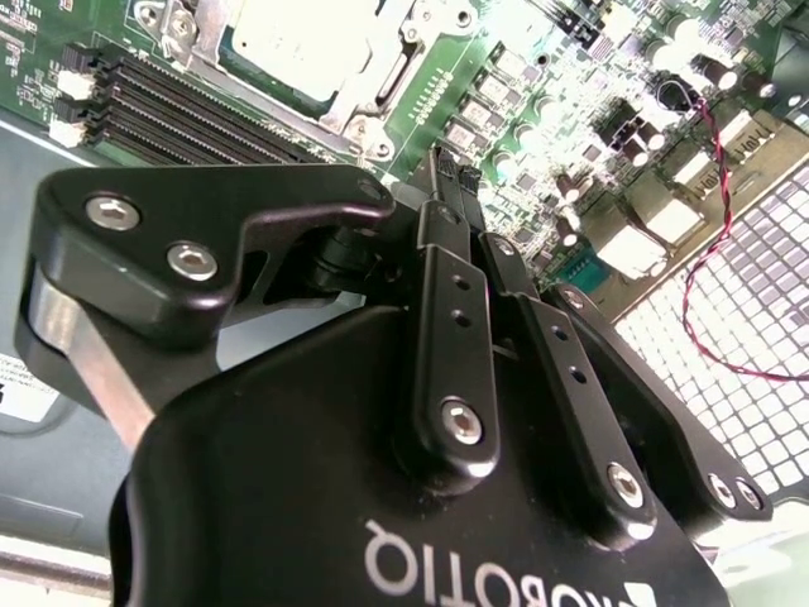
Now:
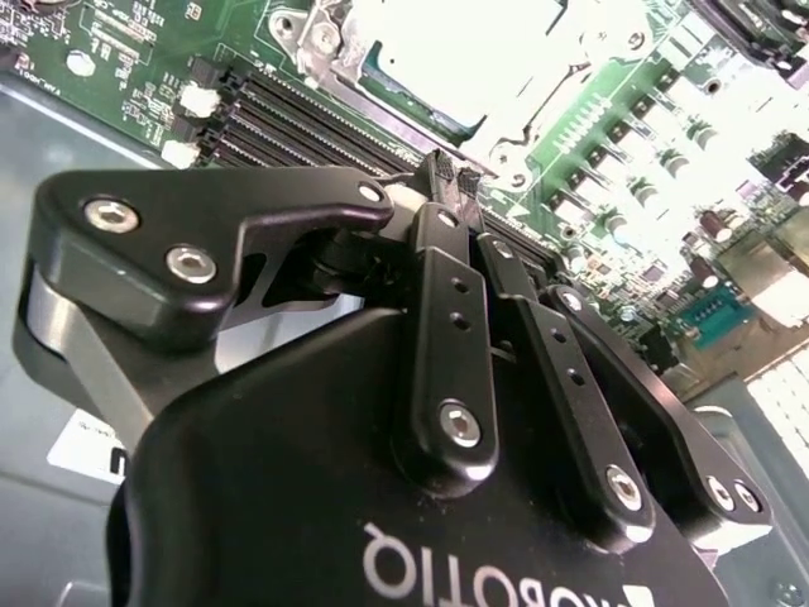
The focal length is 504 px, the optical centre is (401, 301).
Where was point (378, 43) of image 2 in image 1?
[229, 28]
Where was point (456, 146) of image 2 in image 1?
[316, 119]
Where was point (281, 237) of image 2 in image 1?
on the gripper
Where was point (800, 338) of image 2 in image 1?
[646, 287]
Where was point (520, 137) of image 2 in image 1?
[374, 110]
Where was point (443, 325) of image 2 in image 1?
on the gripper
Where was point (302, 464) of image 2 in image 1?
on the gripper
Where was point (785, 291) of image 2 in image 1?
[627, 246]
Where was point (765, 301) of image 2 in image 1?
[609, 255]
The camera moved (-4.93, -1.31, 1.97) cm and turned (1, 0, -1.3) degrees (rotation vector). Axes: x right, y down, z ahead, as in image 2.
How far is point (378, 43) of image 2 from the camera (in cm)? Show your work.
Match in image 1: (229, 28)
Lens distortion: small
Corrected for the turn = (229, 28) rotated by (-1, 0, 1.3) degrees = (237, 35)
Shift in x = 237 - 378 = -141 px
Pixels from centre = 237 - 401 = -164 px
Depth = (focal length * move right - pixels from centre * move ahead) / shift = (504 * (-4.93) - (-164) * 1.97) / (-141) = (-2484.72 - (-323.08)) / (-141) = -2161.64 / (-141) = 15.3 cm
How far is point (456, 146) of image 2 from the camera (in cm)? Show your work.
Match in image 1: (316, 119)
Lens distortion: small
Corrected for the turn = (316, 119) rotated by (-1, 0, 1.3) degrees = (321, 127)
Shift in x = 321 - 456 = -135 px
Pixels from centre = 321 - 401 = -80 px
Depth = (focal length * move right - pixels from centre * move ahead) / shift = (504 * (-4.93) - (-80) * 1.97) / (-135) = (-2484.72 - (-157.6)) / (-135) = -2327.12 / (-135) = 17.2 cm
